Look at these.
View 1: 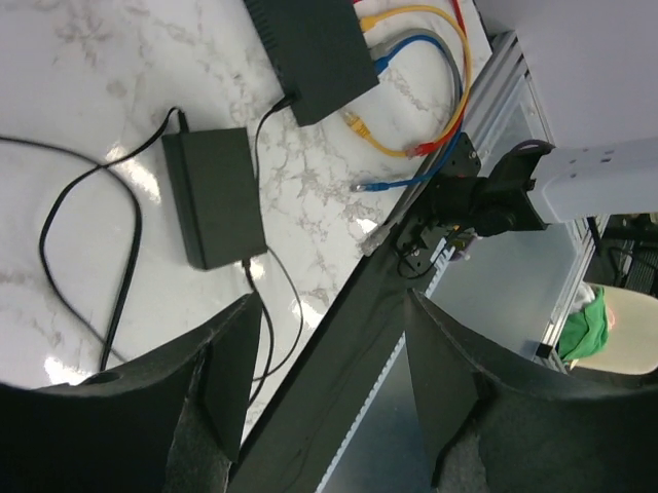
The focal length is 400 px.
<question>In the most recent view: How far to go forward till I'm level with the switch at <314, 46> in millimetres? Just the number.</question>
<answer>287</answer>
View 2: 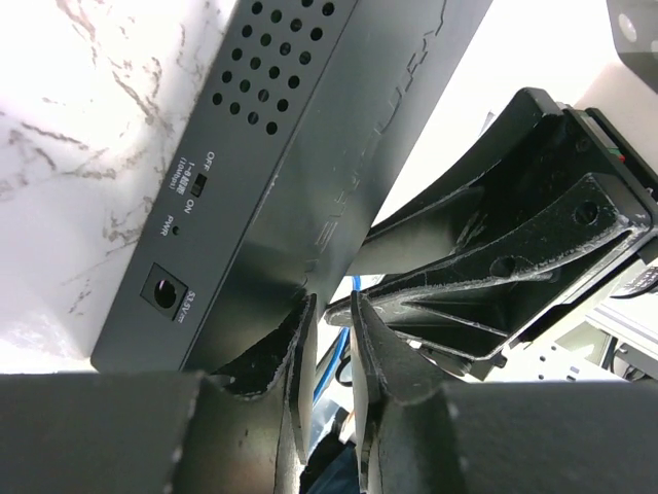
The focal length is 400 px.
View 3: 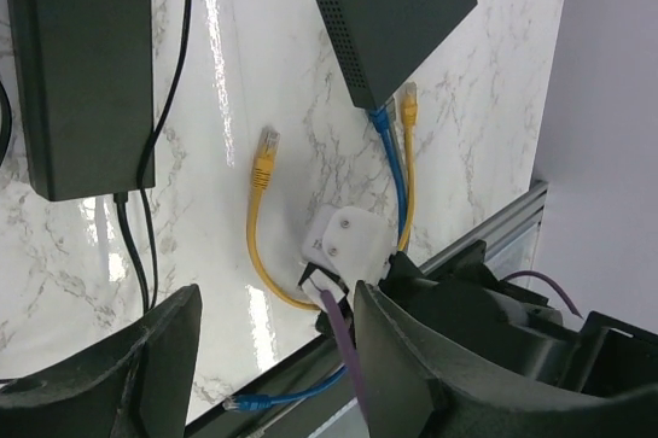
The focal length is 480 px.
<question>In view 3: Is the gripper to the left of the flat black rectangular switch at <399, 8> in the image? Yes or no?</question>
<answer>Yes</answer>
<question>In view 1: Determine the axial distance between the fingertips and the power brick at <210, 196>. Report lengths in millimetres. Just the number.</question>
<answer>143</answer>
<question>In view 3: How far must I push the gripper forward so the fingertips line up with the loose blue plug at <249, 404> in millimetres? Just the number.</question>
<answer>72</answer>
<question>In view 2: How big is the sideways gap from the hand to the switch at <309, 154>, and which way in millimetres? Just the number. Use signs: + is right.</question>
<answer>-4</answer>
